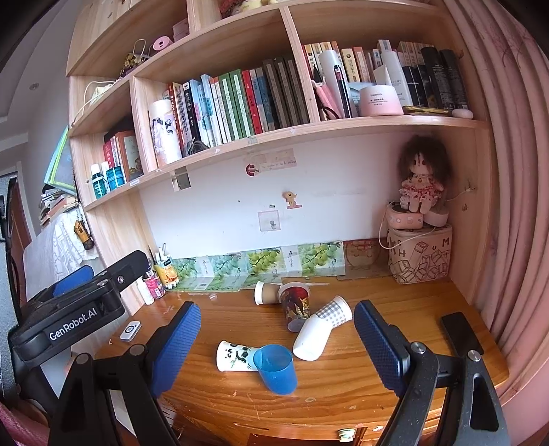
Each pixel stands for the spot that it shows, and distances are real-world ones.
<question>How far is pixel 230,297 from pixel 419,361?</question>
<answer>70.6cm</answer>
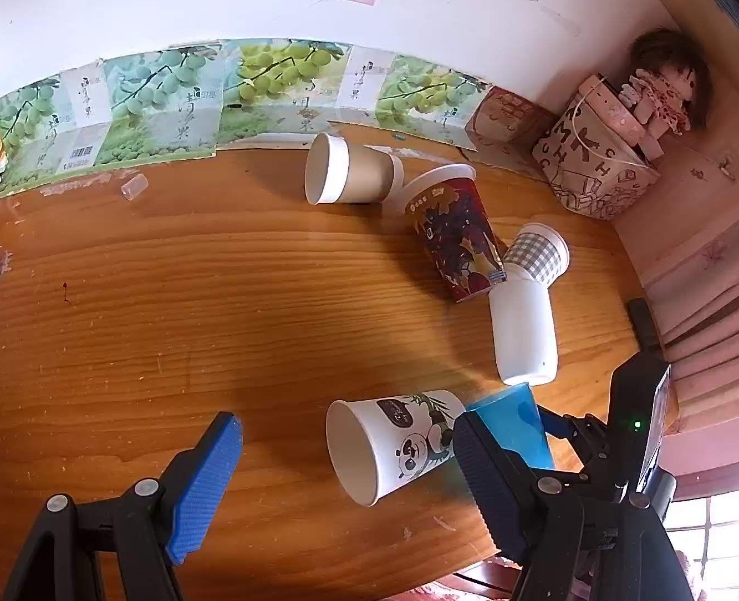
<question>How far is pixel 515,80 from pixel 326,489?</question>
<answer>57.3cm</answer>
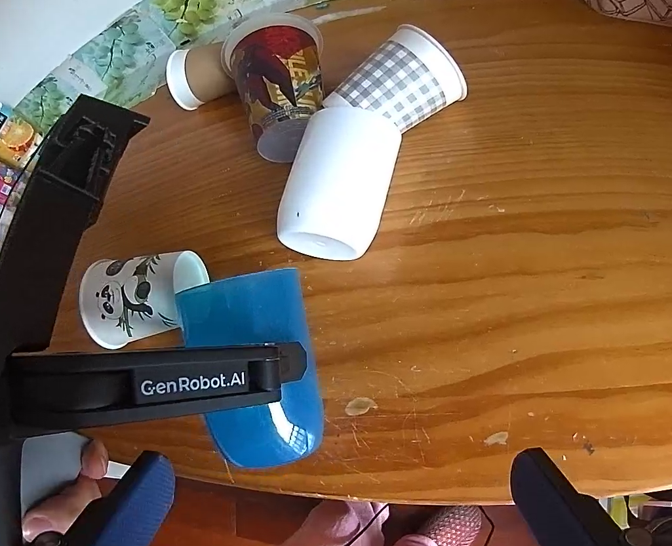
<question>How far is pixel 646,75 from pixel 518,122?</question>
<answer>14.8cm</answer>
